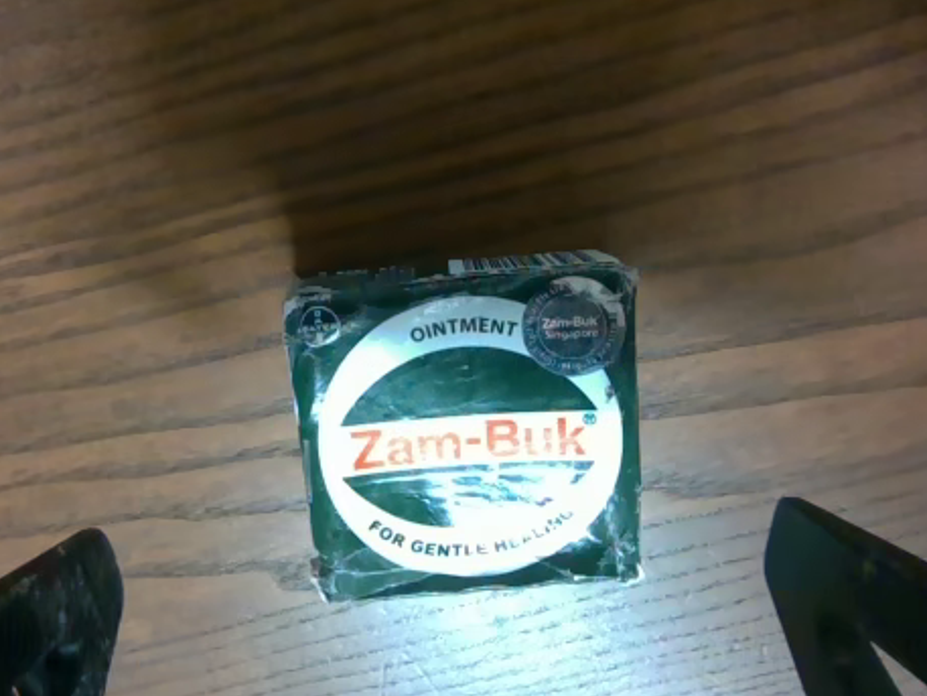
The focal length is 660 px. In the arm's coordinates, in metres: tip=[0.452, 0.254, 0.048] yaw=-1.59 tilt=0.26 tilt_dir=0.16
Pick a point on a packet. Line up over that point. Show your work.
Packet: pixel (461, 366)
Spot straight below the gripper: (433, 495)
Gap right in the picture ≈ 0.005 m
Gap up in the picture ≈ 0.025 m
Picture right, in the arm's axes = (cos(yaw), sin(yaw)) = (cos(-1.59), sin(-1.59)) = (-0.019, -1.000)
Picture up, in the arm's axes = (-sin(yaw), cos(yaw)) = (1.000, -0.019)
Move = gap right * picture right + gap up * picture up = 0.005 * (-0.019, -1.000) + 0.025 * (1.000, -0.019) = (0.025, -0.005) m
Target = tip + move = (0.452, 0.254) + (0.025, -0.005) = (0.477, 0.249) m
Distance to move = sqrt(0.025^2 + (-0.005)^2) = 0.025 m
Lined up before moving (within 0.02 m)? 0.025 >= 0.02, so no
